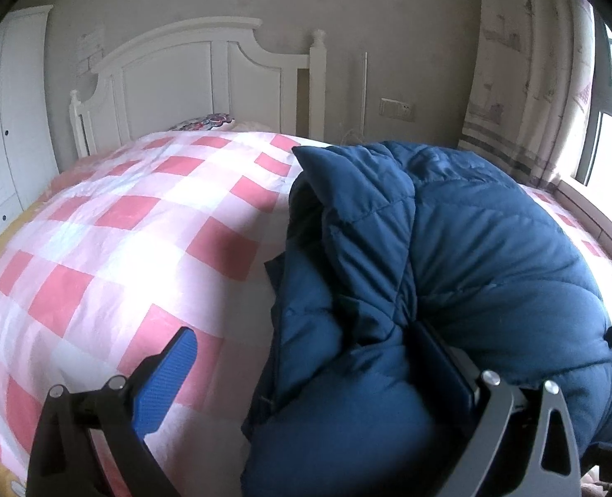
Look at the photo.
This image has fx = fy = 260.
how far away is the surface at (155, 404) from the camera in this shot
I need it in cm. Estimated at 6.2 centimetres.
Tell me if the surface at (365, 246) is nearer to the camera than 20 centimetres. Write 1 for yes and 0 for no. 1
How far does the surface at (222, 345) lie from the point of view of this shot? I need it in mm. About 157 millimetres.
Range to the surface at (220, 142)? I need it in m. 0.397 metres or so.
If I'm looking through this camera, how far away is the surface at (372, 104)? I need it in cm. Close to 104.5 centimetres.
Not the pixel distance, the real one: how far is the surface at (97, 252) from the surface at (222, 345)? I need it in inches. The distance is about 5.3 inches.
